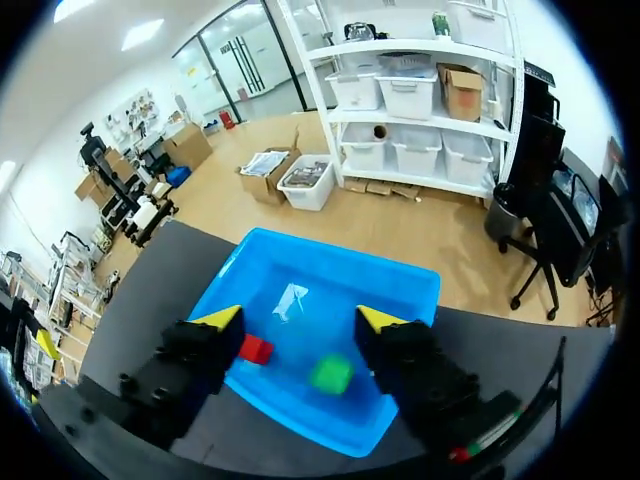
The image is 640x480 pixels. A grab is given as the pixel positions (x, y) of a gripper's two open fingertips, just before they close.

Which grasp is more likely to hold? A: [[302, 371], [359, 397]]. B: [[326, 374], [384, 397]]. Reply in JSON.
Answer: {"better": "A", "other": "finger_hits_object"}

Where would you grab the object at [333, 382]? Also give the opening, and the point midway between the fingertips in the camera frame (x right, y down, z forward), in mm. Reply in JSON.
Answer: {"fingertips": [[310, 365], [360, 382]], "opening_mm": 57, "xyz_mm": [28, 145, 181]}

